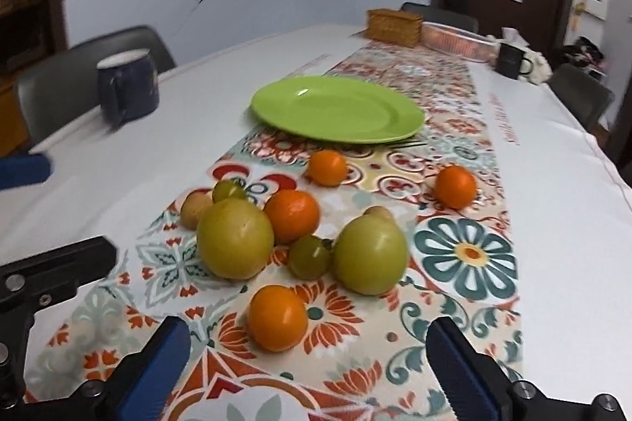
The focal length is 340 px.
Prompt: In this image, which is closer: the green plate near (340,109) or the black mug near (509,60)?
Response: the green plate

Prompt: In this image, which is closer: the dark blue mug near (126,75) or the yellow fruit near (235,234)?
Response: the yellow fruit

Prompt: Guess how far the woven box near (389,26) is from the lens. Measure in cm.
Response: 84.8 cm

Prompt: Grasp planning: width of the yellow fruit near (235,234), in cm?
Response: 4.6 cm

